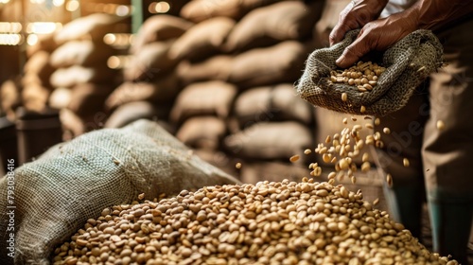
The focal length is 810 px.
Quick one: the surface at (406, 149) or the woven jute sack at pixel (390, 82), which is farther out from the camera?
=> The more distant is the surface at (406, 149).
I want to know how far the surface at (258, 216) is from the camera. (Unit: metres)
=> Looks like 1.438 m.
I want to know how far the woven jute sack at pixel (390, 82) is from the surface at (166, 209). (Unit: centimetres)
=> Roughly 47.8 cm in a straight line.
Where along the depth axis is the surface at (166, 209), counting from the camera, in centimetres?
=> Looks like 150.9 cm.
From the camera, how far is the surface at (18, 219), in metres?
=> That's 1.532 m.
